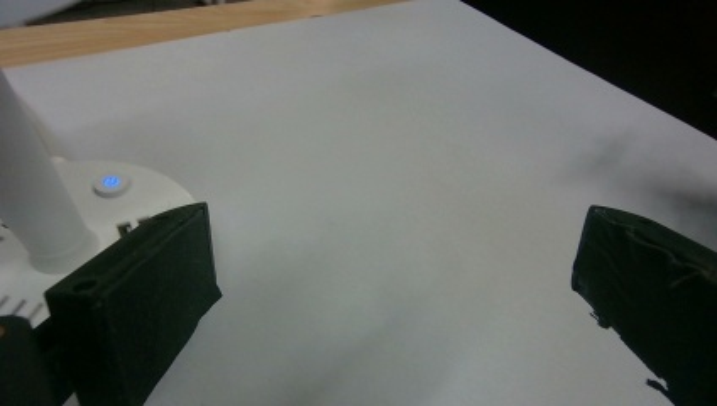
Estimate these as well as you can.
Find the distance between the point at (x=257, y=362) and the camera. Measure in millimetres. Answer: roughly 174 millimetres
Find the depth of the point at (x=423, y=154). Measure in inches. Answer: roughly 12.0 inches
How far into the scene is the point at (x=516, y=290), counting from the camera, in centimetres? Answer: roughly 23.5 centimetres
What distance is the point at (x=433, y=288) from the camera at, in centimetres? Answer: roughly 22.2 centimetres
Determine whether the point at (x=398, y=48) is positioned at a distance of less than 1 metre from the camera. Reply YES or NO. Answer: YES
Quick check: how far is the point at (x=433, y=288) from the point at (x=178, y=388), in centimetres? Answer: roughly 14.2 centimetres
